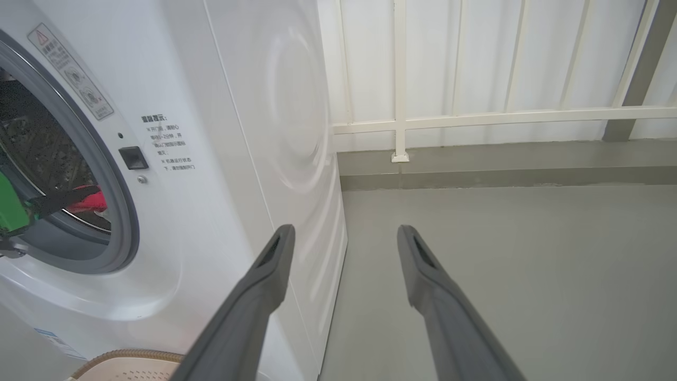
What's the camera-distance offset of the spot at pixel (x=428, y=171) beyond the spot at pixel (x=266, y=284)? A rough figure will do.
Depth difference is 39 inches.
Compute the norm of the vector from the spot at pixel (x=187, y=61) to the spot at pixel (x=609, y=175). A rough figure will do.
Approximately 54 inches.
Measure the spot at pixel (x=428, y=171) to the spot at pixel (x=286, y=246), straight line. A rough figure will do.
The distance is about 42 inches.
Work out how far the spot at pixel (x=286, y=246) is from the camera's viewpoint. A rough figure will do.
The spot at pixel (x=286, y=246) sits about 4 inches away.
quick check: the spot at pixel (x=563, y=258) or the spot at pixel (x=157, y=44) closer to cam?
The spot at pixel (x=157, y=44) is the nearer one.
Which of the spot at pixel (x=187, y=61) and the spot at pixel (x=609, y=175) is at the greater distance from the camera?
Farther: the spot at pixel (x=609, y=175)
